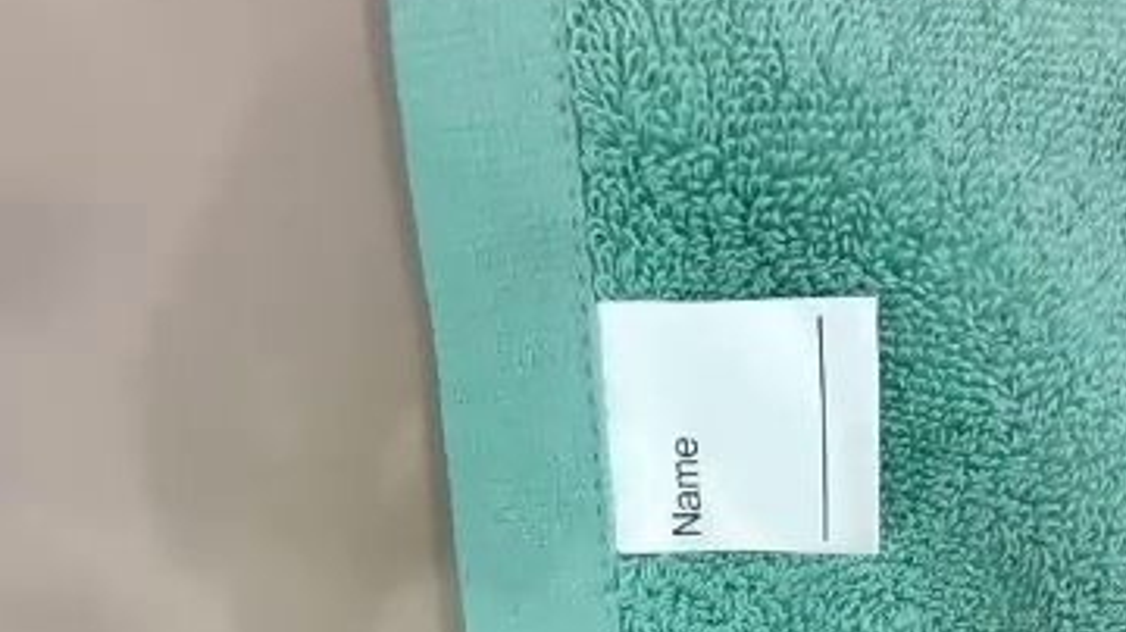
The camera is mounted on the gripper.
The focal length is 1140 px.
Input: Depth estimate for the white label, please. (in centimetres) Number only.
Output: 13.0
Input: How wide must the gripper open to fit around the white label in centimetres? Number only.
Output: 3.2
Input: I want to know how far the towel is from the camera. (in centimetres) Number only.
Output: 11.7
